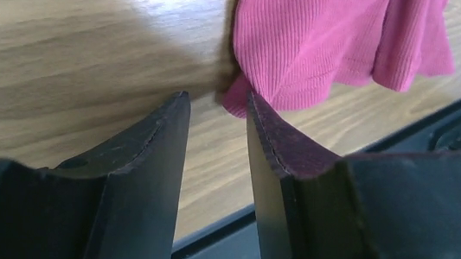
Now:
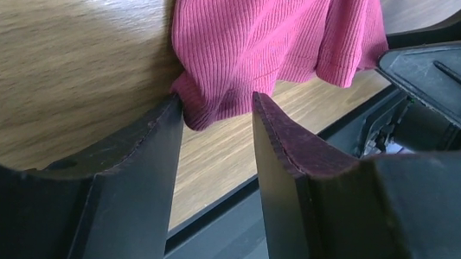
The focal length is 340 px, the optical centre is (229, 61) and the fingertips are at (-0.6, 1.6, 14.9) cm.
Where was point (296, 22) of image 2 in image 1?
[351, 26]
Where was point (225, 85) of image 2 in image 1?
[278, 85]
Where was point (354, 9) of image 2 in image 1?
[412, 14]
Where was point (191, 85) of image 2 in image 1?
[246, 84]
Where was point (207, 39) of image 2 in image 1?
[262, 41]
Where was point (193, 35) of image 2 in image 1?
[249, 37]
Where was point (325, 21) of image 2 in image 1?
[382, 26]
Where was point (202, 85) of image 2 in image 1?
[256, 85]
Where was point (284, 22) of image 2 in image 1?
[338, 26]
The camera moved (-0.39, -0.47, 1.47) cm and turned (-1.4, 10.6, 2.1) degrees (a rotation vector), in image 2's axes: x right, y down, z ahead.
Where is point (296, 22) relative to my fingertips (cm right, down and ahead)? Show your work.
Match in image 1: (351, 26)
Lens distortion: small
With the camera's turn undone = (351, 26) rotated by (1.4, -10.6, -2.1) degrees = (283, 16)
Disparity in x = 283 - 296 = -13 px
Pixels from centre = 283 - 229 = 54 px
Depth = (focal length * move right - pixels from centre * move ahead) / disparity = (340 * (-0.39) - 54 * 1.47) / (-13) = (-132.6 - 79.38) / (-13) = -211.98 / (-13) = 16.3 cm
Right of the camera = (x - centre x) * depth / focal length = (296 - 229) * 16.3 / 340 = 3.2 cm
Down from the camera = (y - centre y) * depth / focal length = (22 - 61) * 16.3 / 340 = -1.9 cm
Offset = (right, down, depth) - fingertips = (3.2, -1.9, 16.3) - (-0.6, 1.6, 14.9) = (3.8, -3.5, 1.4) cm
Between the fingers? no
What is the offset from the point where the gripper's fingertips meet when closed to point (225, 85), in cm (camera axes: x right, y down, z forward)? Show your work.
Match in image 1: (278, 85)
Lens distortion: small, but the parallax is too slight for a reliable depth
Depth ~ 14.5 cm
Right of the camera = (x - centre x) * depth / focal length = (225 - 229) * 14.5 / 340 = -0.2 cm
Down from the camera = (y - centre y) * depth / focal length = (85 - 61) * 14.5 / 340 = 1.0 cm
Offset = (right, down, depth) - fingertips = (-0.2, 1.0, 14.5) - (-0.6, 1.6, 14.9) = (0.4, -0.6, -0.4) cm
Between the fingers? yes
